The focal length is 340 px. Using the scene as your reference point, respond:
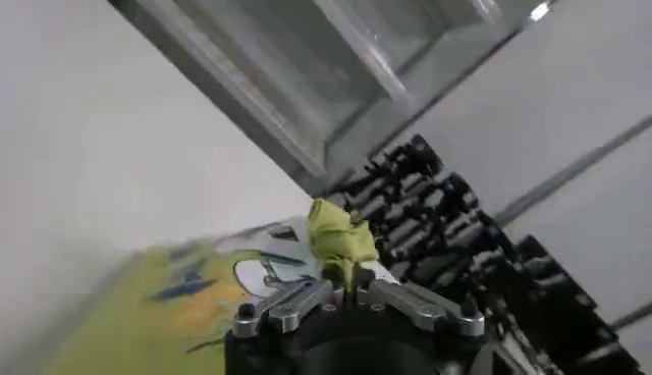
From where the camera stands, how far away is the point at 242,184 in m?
0.497

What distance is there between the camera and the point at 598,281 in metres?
2.216

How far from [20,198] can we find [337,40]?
127.6 cm

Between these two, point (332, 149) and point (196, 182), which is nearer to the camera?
point (196, 182)

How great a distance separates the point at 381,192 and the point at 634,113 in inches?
59.81

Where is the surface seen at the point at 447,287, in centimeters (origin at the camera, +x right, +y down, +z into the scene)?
(55.4, 44.0, 153.9)

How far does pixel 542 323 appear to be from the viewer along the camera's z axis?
65.76 inches

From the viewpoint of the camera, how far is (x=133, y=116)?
1.297 ft

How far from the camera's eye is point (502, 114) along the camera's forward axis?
1.690 metres

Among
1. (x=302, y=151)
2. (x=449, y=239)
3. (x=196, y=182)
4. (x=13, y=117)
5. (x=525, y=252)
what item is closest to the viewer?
(x=13, y=117)

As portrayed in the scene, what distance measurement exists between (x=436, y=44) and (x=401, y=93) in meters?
0.452

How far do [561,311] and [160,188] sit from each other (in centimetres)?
191.3

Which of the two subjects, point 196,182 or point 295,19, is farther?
point 295,19

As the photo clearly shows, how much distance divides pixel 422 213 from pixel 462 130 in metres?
0.596

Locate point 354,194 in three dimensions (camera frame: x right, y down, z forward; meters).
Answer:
(0.113, 0.009, 1.411)

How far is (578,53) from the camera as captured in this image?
157.9 cm

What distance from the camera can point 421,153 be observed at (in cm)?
126.6

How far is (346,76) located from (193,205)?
3.765 ft

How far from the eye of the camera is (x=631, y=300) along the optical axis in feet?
7.571

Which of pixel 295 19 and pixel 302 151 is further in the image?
pixel 295 19

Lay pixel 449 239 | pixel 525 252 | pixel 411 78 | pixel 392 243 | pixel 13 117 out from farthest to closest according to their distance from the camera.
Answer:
pixel 525 252
pixel 449 239
pixel 392 243
pixel 411 78
pixel 13 117

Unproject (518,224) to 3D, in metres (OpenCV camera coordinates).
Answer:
(1.130, 0.194, 1.977)

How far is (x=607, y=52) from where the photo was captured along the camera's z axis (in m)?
1.589
